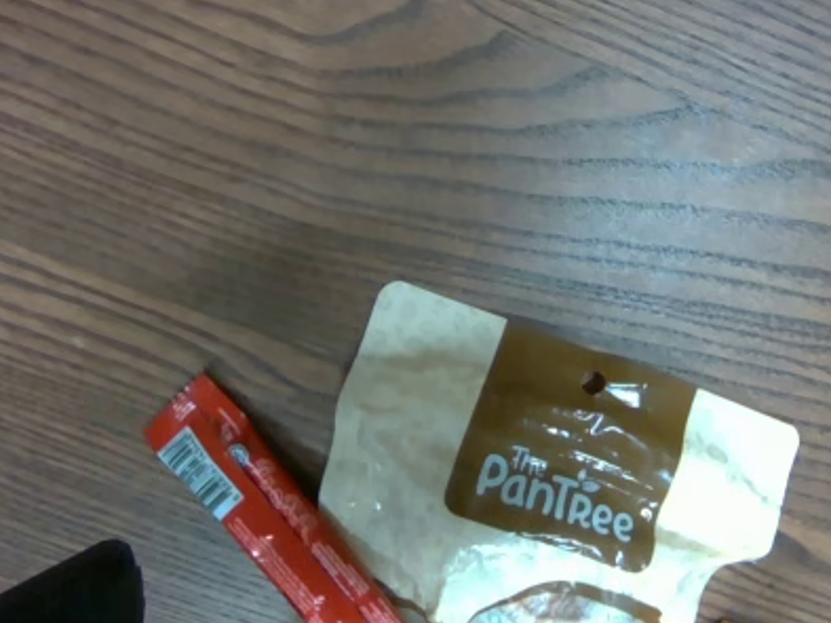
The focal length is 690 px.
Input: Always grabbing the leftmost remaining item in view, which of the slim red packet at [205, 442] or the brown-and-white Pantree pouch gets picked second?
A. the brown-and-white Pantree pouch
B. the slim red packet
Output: A
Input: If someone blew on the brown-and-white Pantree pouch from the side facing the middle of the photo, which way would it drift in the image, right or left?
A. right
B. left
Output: A
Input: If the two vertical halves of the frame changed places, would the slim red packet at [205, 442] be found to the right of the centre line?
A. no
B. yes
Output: B
